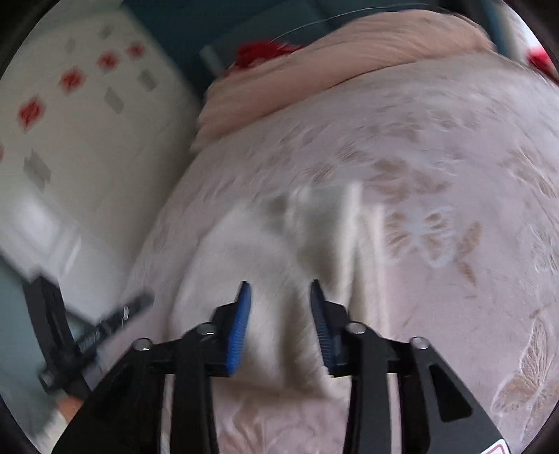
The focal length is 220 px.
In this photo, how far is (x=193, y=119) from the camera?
5.660 feet

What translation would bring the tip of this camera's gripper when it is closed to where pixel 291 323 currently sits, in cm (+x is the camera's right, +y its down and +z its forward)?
(0.9, 4.5, 5.3)

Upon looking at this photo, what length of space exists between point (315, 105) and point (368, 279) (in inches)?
27.33

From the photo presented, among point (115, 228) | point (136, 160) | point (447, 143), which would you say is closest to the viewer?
point (447, 143)

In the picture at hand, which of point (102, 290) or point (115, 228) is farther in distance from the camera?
point (115, 228)

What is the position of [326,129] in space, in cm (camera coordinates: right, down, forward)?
(12.1, -27.3, 51.3)

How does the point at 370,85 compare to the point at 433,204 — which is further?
the point at 370,85

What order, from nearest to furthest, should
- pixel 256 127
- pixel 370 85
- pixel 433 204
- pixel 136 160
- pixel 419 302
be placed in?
pixel 419 302 < pixel 433 204 < pixel 370 85 < pixel 256 127 < pixel 136 160

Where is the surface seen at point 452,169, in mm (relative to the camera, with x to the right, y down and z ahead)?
(272, -100, 248)

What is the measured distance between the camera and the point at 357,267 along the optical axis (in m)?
0.187

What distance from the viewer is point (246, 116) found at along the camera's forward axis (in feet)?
2.793

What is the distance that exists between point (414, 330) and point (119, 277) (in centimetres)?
134.6

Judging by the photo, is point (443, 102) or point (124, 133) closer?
point (443, 102)

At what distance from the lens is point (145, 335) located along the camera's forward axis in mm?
362

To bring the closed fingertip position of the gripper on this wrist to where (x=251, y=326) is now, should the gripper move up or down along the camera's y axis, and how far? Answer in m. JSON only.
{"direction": "down", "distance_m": 0.053}

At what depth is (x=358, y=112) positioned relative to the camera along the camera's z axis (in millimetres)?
490

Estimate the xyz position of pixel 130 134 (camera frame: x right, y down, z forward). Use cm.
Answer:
(-105.7, -69.5, 113.5)

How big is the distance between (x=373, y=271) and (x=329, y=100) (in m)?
0.687

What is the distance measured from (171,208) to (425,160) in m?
0.772

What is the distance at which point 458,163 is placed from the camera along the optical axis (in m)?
0.247

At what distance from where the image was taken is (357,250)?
195 mm

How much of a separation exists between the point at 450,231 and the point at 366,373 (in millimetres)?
242

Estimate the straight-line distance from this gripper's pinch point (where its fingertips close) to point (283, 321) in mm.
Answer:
74

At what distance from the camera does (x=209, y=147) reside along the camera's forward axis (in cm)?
98.4

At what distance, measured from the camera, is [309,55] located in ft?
2.276

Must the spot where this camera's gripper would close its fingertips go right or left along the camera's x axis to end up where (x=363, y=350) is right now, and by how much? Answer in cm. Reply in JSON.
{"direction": "right", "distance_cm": 2.7}

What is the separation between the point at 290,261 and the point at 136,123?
165.6 centimetres
